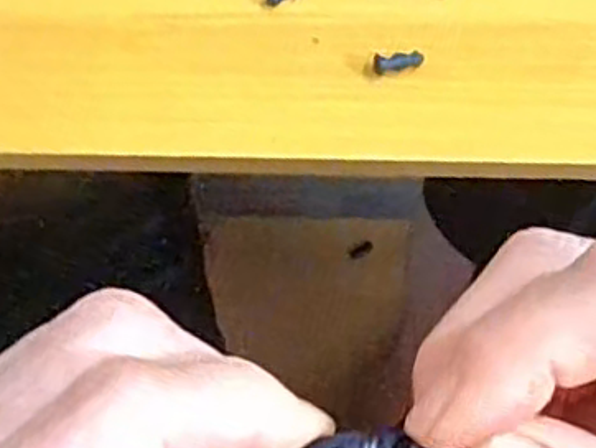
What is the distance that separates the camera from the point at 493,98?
33.1cm

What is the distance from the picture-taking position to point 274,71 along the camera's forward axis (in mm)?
335

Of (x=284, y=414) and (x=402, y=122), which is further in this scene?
(x=402, y=122)

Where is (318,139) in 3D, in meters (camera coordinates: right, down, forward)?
(0.007, -0.028, 0.327)

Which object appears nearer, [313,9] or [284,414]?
[284,414]

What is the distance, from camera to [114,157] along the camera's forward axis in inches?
12.92

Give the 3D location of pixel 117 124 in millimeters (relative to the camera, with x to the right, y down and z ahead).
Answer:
(-60, -33, 330)

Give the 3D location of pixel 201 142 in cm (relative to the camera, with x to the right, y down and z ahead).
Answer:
(-3.2, -2.7, 32.8)

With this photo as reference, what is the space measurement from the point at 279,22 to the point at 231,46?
0.019 metres

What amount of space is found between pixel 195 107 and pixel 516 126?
109 millimetres

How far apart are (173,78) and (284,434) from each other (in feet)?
0.637

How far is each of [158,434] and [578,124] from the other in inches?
8.84

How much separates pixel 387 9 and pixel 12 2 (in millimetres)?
132

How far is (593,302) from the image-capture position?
6.01 inches

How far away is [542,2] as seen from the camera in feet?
1.123

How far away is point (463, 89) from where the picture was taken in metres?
0.332

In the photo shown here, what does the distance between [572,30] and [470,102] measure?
0.047 m

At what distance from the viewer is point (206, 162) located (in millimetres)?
328

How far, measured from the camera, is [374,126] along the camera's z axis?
1.074 ft

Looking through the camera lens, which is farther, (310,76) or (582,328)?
(310,76)

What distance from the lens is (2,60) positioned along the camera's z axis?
339mm
